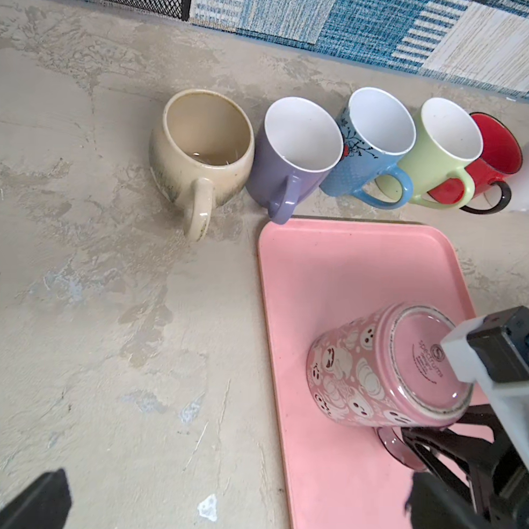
If this photo were mirrored horizontally, on which side of the gripper would the pink mug appear, left or right?
A: right B: left
-> B
To slide the tray seen at <346, 274> to the nearest side edge of the photo, which way should it move, right or left?
A: left B: right
-> B
